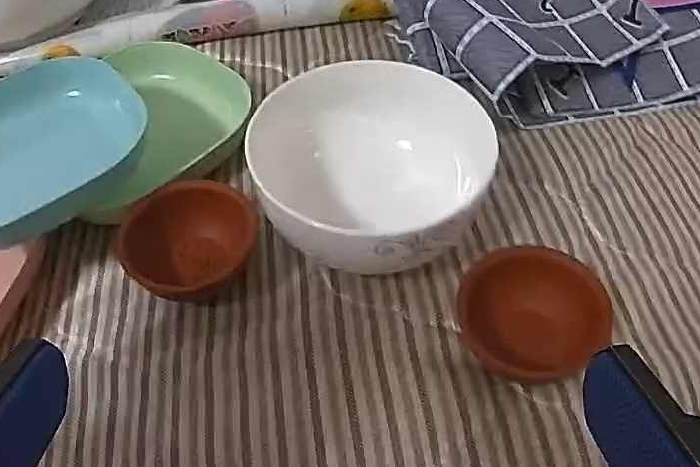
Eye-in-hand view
### How wide must the gripper open to fit around the white bowl at 370,159? Answer in cm. Tell me briefly.
It measures about 12 cm.

### Depth to the green plate at 199,106, please. Answer in cm. Tell me briefly.
41 cm from the camera.

### How far off is the blue plate at 22,154 from whoever took this picture? Answer in cm. Tell me briefly.
34 cm.

